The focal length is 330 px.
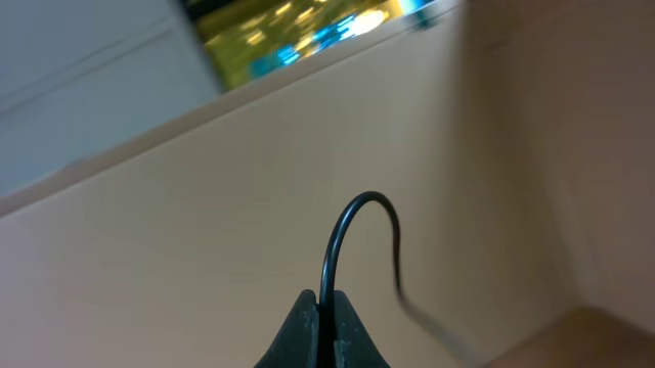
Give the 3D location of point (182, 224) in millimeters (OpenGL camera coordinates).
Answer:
(-250, -73, -583)

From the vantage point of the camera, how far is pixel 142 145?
560mm

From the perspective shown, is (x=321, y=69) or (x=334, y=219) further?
(x=334, y=219)

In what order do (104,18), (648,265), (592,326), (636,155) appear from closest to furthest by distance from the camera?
(636,155) → (648,265) → (592,326) → (104,18)

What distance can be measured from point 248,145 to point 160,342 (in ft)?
1.312

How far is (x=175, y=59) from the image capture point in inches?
47.73

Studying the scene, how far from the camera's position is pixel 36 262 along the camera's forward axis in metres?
0.553

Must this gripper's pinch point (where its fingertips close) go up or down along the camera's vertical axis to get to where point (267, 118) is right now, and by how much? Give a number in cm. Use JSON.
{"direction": "up", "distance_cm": 14.9}

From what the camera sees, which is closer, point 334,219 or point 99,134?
point 334,219

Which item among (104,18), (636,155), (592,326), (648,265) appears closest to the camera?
(636,155)

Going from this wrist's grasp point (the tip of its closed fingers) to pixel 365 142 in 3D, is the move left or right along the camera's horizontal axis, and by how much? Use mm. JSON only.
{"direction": "right", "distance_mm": 77}

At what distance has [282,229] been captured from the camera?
61.3 cm

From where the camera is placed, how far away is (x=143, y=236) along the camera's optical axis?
57.6 cm

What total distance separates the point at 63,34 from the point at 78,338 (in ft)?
3.563

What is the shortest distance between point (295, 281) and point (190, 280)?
0.190 m

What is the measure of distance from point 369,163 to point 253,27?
2.754 ft

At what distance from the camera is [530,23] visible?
1.892ft

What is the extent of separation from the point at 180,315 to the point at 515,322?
27.31 inches

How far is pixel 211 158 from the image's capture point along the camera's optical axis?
576 mm

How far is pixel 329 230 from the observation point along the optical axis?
2.057 feet

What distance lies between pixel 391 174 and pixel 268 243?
10.42 inches

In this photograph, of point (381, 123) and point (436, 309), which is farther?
point (436, 309)

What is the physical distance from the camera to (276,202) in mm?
605

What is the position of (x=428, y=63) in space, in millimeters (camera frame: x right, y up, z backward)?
(194, 222, -615)

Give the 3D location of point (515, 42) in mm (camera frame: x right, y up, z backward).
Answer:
(353, 261, -608)

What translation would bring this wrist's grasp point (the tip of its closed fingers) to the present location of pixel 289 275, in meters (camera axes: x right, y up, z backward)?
(-0.066, -0.139, -0.531)

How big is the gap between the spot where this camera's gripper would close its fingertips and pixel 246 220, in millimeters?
526
